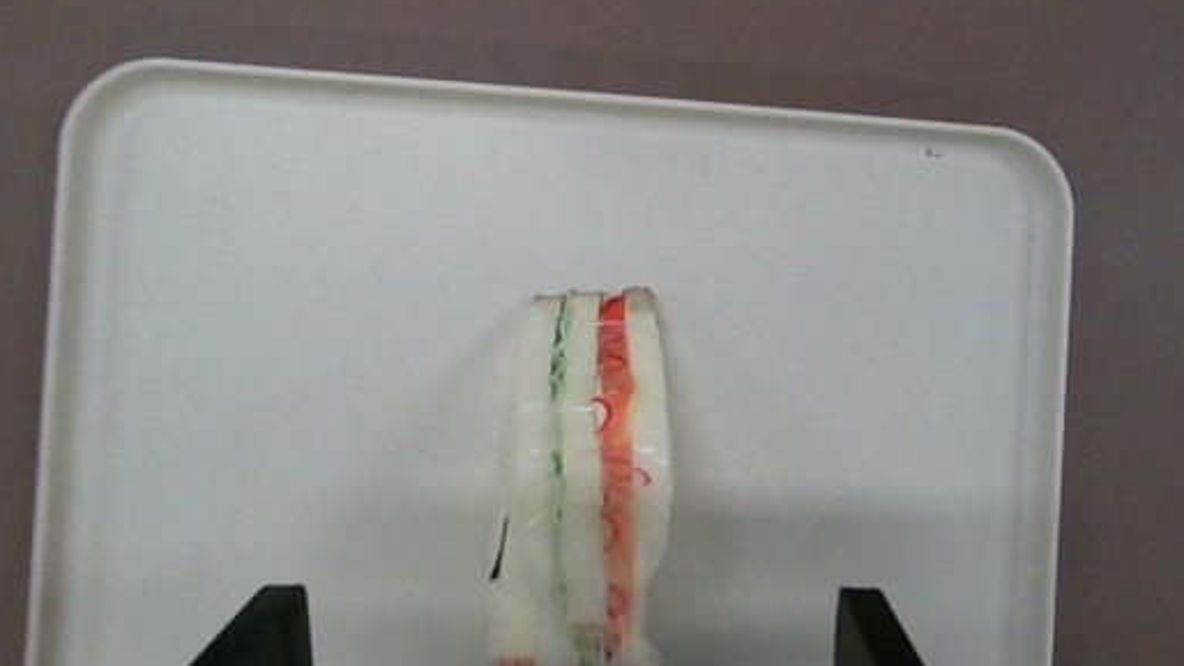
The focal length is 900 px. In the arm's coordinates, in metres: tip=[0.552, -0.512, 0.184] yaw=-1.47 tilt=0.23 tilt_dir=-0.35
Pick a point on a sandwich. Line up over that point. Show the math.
Sandwich: pixel (581, 496)
Going straight down, the gripper lands at: (567, 494)
Offset right in the picture ≈ 0.004 m
Offset up in the picture ≈ 0.000 m
Picture right, in the arm's axes = (cos(yaw), sin(yaw)) = (cos(-1.47), sin(-1.47)) = (0.101, -0.995)
Picture up, in the arm's axes = (-sin(yaw), cos(yaw)) = (0.995, 0.101)
Move = offset right × picture right + offset up × picture up = 0.004 × (0.101, -0.995) + 0.000 × (0.995, 0.101) = (0.000, -0.004) m
Goal = tip + move = (0.552, -0.512) + (0.000, -0.004) = (0.552, -0.516) m
Distance to move = √(0.000² + (-0.004)²) = 0.004 m
Lined up already (within 0.02 m)? 0.004 < 0.02, so yes
